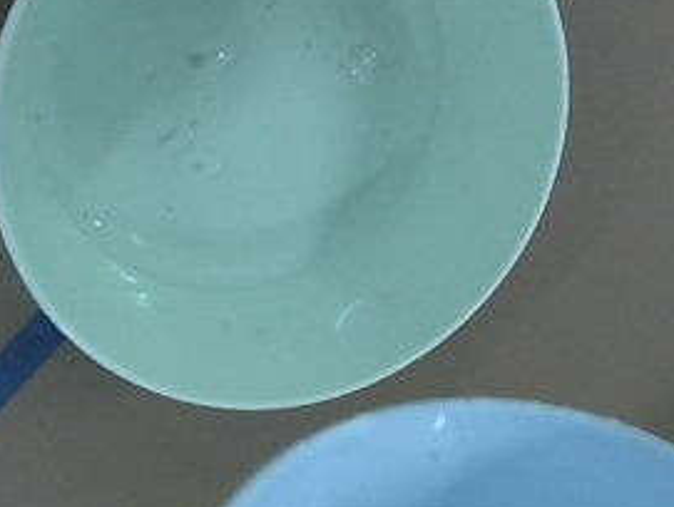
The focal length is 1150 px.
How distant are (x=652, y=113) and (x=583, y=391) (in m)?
0.085

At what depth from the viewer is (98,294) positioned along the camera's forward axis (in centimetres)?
24.5

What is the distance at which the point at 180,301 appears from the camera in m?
0.265

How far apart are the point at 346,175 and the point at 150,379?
0.244 feet

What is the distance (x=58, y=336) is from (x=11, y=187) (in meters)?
0.062

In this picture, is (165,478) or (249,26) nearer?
(249,26)

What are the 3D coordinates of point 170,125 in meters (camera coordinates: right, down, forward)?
(-0.037, -0.029, 0.260)

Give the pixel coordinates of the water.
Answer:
(212,155)

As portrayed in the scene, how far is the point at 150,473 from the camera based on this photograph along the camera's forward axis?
11.56 inches

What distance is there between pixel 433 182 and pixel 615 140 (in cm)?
6.6

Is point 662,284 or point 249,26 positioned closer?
point 249,26

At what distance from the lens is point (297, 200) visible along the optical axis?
0.277 m

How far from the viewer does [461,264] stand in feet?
0.868

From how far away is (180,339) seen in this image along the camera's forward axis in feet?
0.831

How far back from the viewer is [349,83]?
0.271 metres

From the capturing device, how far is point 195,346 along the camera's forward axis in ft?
0.833

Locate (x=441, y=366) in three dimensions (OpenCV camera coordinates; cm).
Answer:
(2.9, 3.1, 31.6)

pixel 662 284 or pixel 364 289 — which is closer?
pixel 364 289
